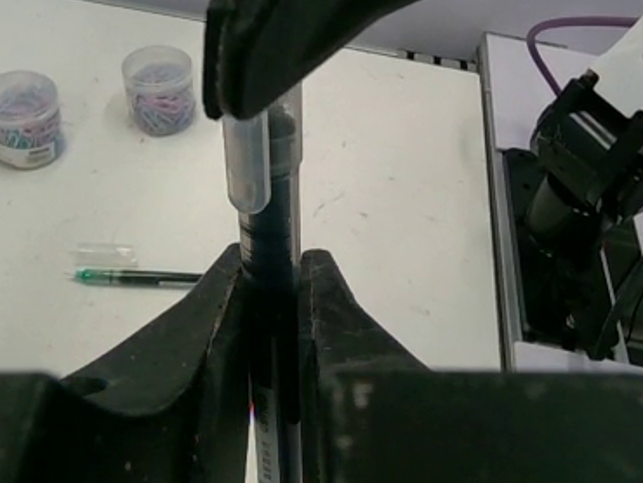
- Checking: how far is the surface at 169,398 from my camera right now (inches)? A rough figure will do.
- 3 inches
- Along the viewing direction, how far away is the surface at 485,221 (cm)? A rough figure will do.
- 57 centimeters
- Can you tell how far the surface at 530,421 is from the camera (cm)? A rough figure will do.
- 3 centimeters
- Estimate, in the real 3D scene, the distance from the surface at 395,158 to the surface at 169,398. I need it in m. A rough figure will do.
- 0.54 meters
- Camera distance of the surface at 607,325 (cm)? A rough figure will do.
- 50 centimeters
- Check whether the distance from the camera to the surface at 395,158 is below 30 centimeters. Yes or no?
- no
